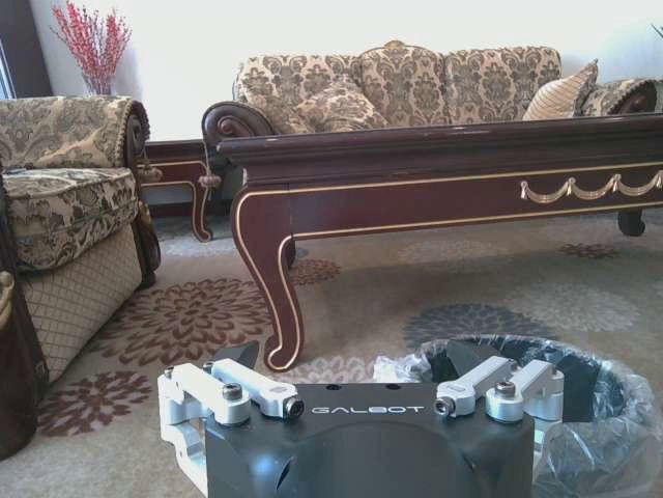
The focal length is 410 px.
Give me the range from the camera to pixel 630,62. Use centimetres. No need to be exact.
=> It's roughly 289 centimetres from the lens.
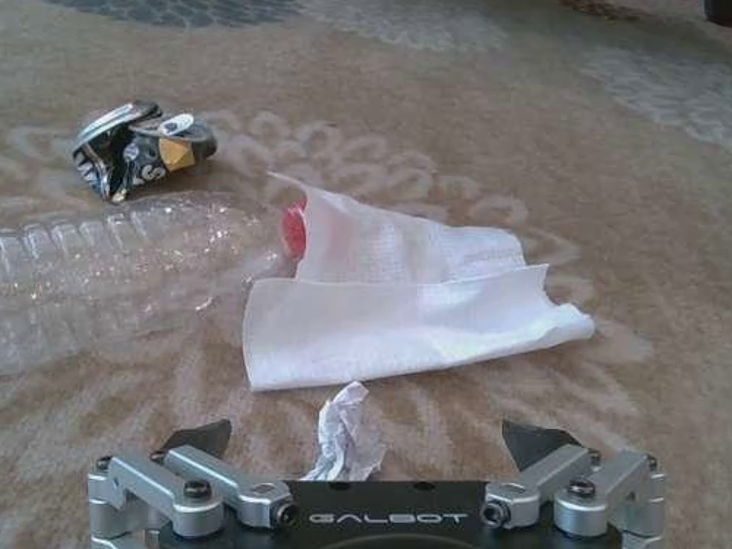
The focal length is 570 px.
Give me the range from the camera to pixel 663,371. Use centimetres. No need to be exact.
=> It's roughly 33 centimetres from the lens.
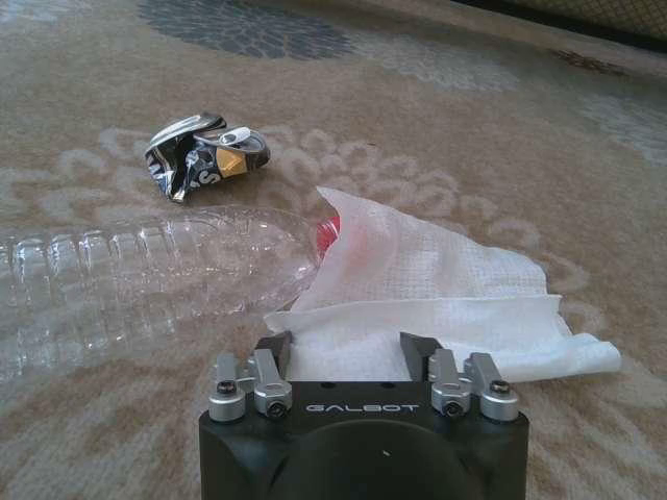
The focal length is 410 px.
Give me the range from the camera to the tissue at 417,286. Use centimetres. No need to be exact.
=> It's roughly 24 centimetres from the lens.
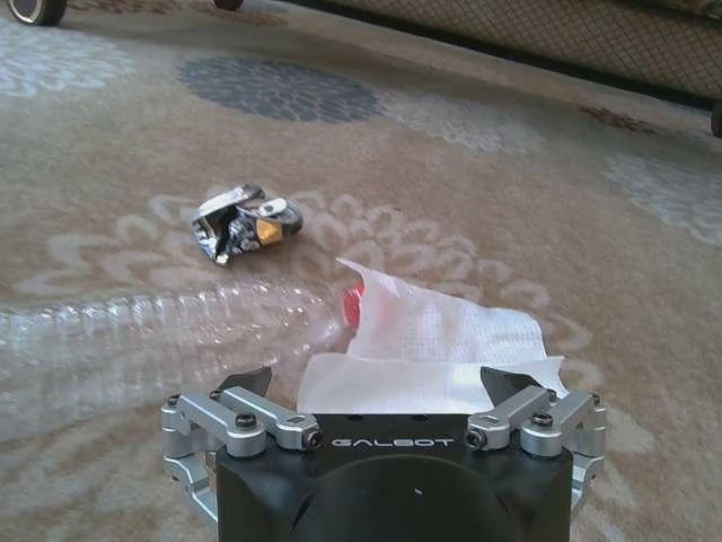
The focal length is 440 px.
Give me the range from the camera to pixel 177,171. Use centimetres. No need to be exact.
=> It's roughly 48 centimetres from the lens.
